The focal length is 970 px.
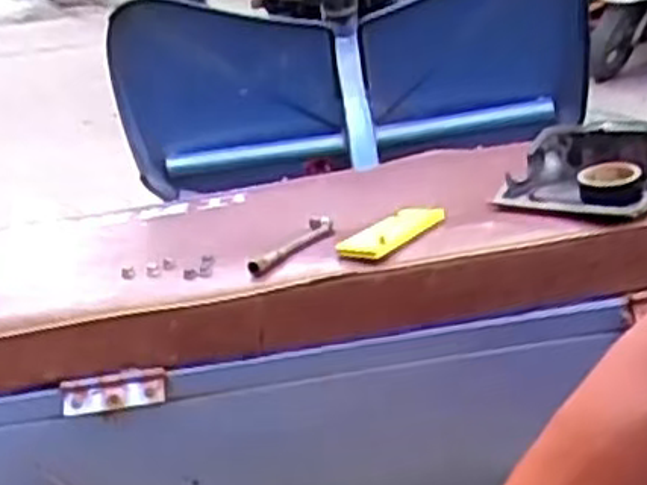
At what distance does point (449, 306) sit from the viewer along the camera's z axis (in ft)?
2.212

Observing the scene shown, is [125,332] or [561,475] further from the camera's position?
[125,332]

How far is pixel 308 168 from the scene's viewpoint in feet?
4.510

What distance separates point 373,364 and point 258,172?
73.5 centimetres

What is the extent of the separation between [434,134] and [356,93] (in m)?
0.126

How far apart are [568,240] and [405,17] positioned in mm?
648

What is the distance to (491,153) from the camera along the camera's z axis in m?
0.953

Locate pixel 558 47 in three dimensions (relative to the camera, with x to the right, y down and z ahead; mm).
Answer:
(313, -259, 1278)

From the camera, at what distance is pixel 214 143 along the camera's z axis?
1353 mm

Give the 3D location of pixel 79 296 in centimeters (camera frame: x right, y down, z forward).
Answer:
(-17.9, 3.9, 71.1)

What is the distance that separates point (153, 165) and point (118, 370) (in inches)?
27.59

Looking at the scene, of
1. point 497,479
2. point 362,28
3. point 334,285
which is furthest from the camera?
point 362,28

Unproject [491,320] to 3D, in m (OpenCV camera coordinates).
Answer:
(0.118, 0.055, 0.677)

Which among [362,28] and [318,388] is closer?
[318,388]

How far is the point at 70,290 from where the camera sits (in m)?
0.728

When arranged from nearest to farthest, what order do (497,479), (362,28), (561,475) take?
(561,475) < (497,479) < (362,28)

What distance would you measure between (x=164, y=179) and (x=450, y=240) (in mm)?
760

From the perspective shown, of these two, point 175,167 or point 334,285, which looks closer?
point 334,285

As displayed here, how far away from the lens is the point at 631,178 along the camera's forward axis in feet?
2.250

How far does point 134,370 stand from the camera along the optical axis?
27.06 inches

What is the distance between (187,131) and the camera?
1.338 m

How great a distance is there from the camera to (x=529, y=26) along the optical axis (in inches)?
49.29

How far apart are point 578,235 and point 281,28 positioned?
685mm
